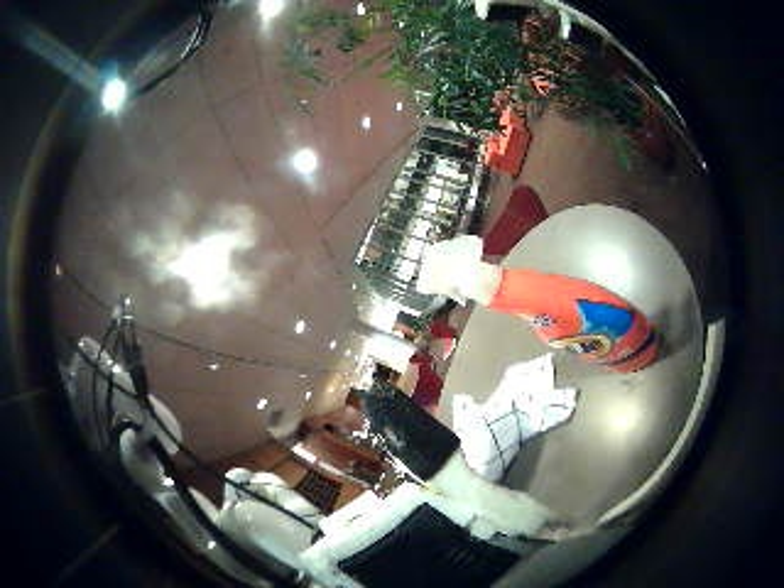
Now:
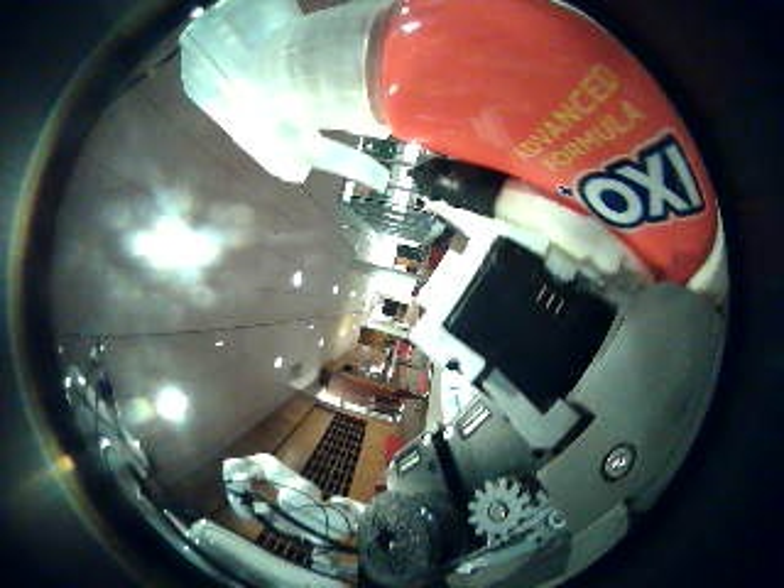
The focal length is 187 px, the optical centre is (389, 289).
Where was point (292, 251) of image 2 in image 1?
[299, 298]
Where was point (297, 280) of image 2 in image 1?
[298, 328]
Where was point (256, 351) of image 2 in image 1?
[243, 386]
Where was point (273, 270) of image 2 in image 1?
[277, 311]
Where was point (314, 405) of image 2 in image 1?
[288, 457]
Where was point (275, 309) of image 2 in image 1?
[272, 351]
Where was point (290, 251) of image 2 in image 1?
[297, 297]
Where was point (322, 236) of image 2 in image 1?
[330, 291]
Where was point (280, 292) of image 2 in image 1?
[279, 335]
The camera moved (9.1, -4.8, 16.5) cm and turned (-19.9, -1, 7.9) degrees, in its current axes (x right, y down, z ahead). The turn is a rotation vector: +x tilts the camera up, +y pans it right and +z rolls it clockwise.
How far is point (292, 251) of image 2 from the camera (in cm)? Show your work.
Same point in image 1: (299, 298)
Lens distortion: too large to triangulate
Depth ≈ 302.0 cm
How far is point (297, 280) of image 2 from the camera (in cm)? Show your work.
Same point in image 1: (298, 328)
Lens distortion: small
Without the rotation = (298, 328) rotated by (19.9, 1, -7.9) degrees = (306, 274)
Shift in x = 306 − 297 = 9 px, too small to triangulate
Depth ≈ 336.4 cm
